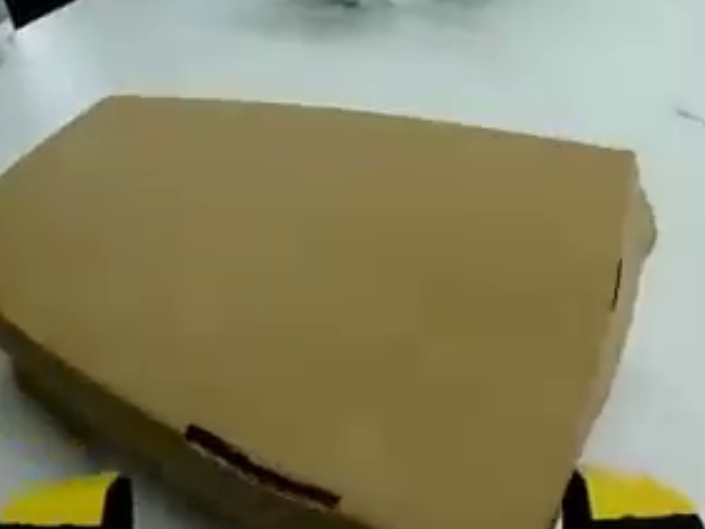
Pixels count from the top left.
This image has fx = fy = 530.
Query: What is the distance between the camera and the spot at (x=199, y=61)? Round it.
Result: 58 cm.
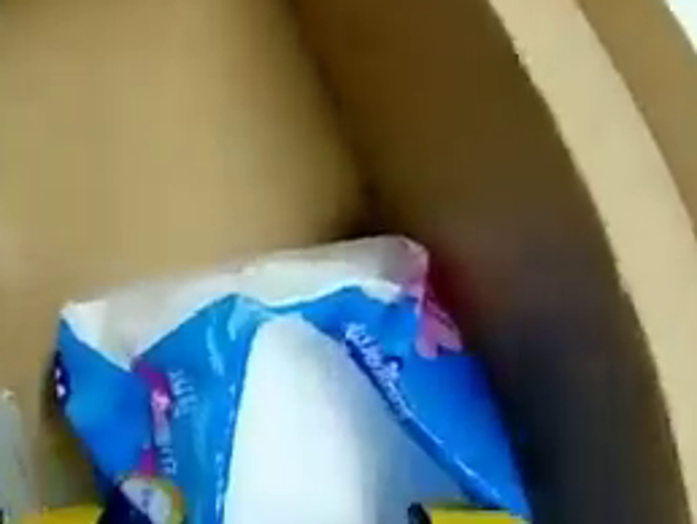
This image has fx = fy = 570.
Query: What is the distance between the camera and the shoe box at pixel (x=206, y=136)? Round it.
Result: 18 cm.
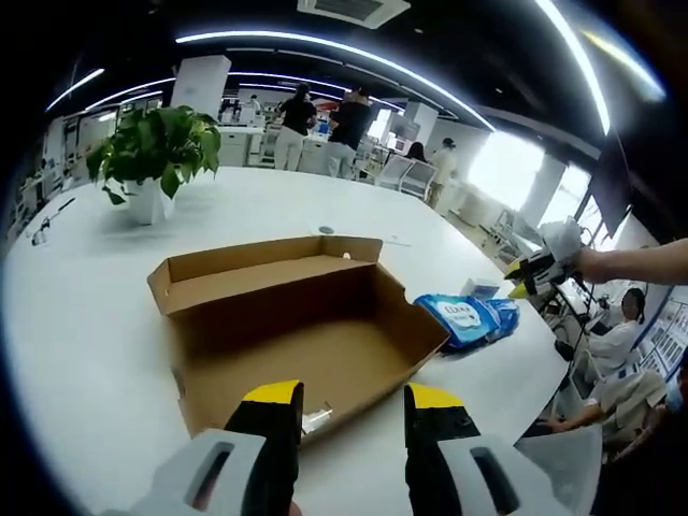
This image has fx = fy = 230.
Query: What is the distance between the camera and the spot at (x=343, y=446)? Round it.
Result: 20 cm.
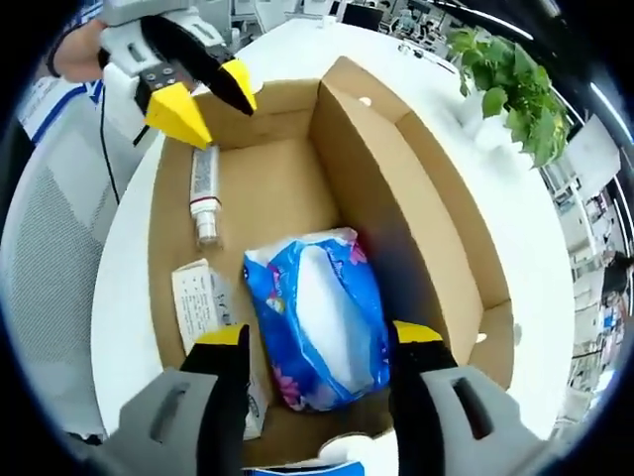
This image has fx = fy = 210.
Query: What is the distance between the camera and the spot at (x=194, y=359)? Round it.
Result: 6 cm.
